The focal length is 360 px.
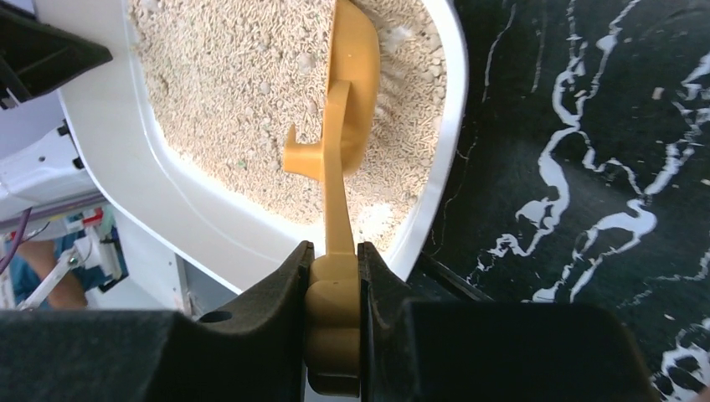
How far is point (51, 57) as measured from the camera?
0.30m

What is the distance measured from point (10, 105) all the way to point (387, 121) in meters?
0.30

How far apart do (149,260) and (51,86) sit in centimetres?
66.6

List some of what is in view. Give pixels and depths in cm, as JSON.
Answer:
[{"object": "scoop", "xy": [352, 75], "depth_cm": 19.7}]

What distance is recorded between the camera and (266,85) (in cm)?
28.4

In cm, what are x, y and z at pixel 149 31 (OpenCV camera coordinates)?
(-18.8, -15.8, 32.7)

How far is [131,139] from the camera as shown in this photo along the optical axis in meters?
0.39

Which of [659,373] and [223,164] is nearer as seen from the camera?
[659,373]

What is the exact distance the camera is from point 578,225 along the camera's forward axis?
0.684 ft

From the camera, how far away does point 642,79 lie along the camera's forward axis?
0.17 m

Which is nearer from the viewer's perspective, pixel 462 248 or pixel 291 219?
pixel 462 248

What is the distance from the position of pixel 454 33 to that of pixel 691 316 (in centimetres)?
18.8

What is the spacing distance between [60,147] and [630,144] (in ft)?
1.73

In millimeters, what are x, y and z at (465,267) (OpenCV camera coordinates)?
(83, 47, 274)

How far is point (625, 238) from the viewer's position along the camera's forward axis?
7.64 inches

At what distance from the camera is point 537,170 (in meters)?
0.21

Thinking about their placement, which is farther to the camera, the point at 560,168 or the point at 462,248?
the point at 462,248

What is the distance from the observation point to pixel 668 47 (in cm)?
15.8
